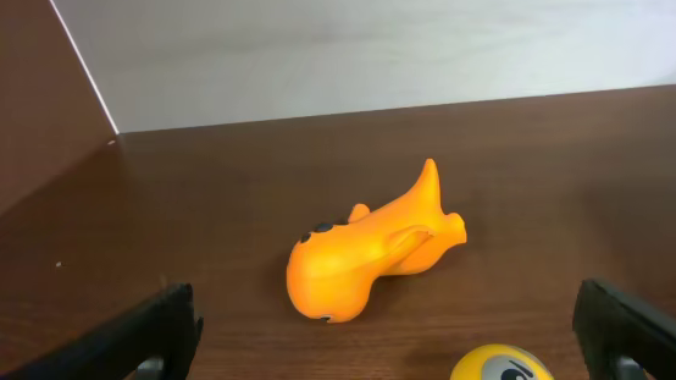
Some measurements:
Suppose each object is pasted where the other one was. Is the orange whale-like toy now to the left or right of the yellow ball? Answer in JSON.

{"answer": "right"}

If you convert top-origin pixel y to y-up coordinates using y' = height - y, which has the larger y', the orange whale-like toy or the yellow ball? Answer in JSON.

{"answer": "the orange whale-like toy"}

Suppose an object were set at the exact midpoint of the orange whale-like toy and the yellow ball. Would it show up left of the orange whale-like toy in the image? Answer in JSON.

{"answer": "no"}

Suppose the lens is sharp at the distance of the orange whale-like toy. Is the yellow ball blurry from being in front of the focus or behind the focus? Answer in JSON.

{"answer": "in front of the focus"}

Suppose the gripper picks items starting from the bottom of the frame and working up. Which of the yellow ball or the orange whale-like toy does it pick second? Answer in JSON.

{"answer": "the orange whale-like toy"}

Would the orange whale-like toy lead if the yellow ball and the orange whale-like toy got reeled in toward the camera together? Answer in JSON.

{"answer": "no"}

